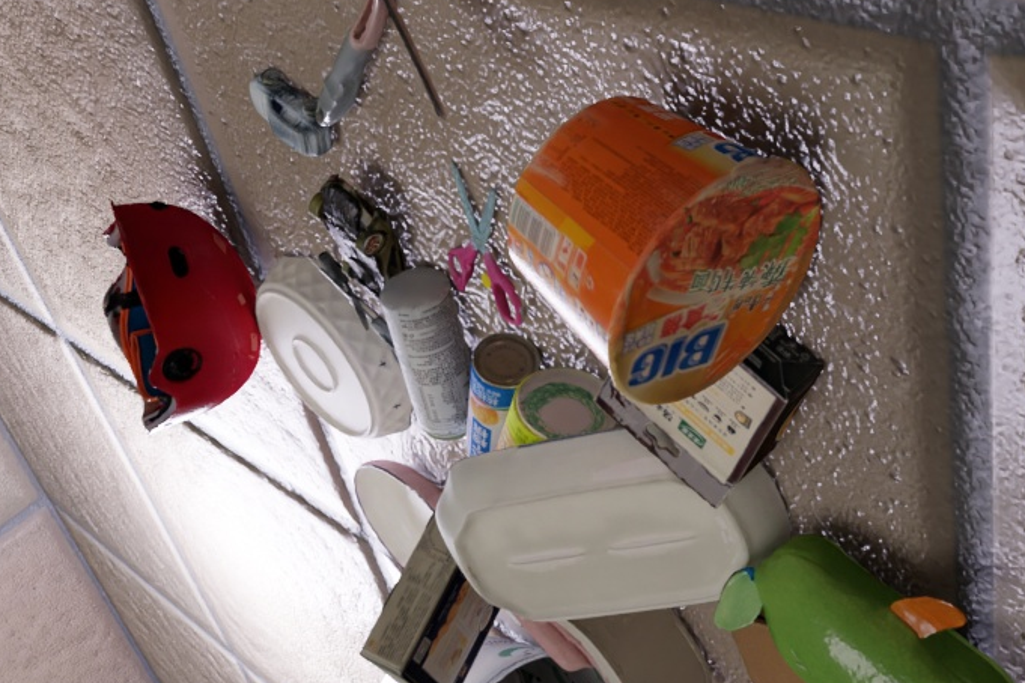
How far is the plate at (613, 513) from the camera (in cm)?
98.7
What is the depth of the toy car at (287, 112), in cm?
110.9
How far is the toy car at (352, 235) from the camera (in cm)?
113.1
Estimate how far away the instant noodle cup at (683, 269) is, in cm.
75.7
